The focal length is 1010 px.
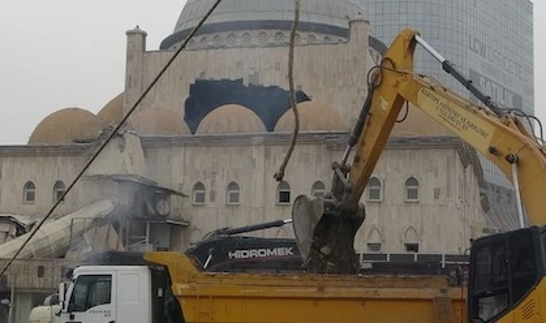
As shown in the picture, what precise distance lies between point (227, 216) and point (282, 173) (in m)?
33.8

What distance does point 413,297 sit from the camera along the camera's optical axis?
1627 centimetres

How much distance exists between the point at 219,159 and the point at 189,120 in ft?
22.6

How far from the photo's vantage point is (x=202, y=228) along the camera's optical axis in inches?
1917

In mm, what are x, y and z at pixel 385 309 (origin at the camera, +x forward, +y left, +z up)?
(16271, -1778, -2350)

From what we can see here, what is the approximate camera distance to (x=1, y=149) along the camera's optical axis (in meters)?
52.7

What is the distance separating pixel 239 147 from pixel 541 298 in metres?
35.4

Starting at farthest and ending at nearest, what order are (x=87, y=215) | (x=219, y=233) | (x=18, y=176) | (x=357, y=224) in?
(x=18, y=176) → (x=87, y=215) → (x=219, y=233) → (x=357, y=224)

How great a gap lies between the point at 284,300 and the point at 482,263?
3.23 m

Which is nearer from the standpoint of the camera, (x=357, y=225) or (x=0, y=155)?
(x=357, y=225)

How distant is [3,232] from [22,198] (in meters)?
7.68

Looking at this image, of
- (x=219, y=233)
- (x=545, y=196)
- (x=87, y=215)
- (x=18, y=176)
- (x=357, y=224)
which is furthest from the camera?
(x=18, y=176)

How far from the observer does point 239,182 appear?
4896 cm

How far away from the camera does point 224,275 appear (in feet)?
55.1

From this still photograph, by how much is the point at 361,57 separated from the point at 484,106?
113ft

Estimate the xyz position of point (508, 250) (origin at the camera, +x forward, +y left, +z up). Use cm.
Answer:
(1471, -338, -128)

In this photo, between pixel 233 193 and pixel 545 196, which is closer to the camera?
pixel 545 196

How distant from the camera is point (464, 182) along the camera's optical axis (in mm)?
48584

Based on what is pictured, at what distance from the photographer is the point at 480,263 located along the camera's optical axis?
15.4 m

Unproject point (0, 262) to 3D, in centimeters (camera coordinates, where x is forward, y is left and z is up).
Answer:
(3448, 938, -348)

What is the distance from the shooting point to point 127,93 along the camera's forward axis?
55253mm

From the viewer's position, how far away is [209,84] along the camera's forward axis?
5524 centimetres

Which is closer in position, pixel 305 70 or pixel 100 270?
pixel 100 270
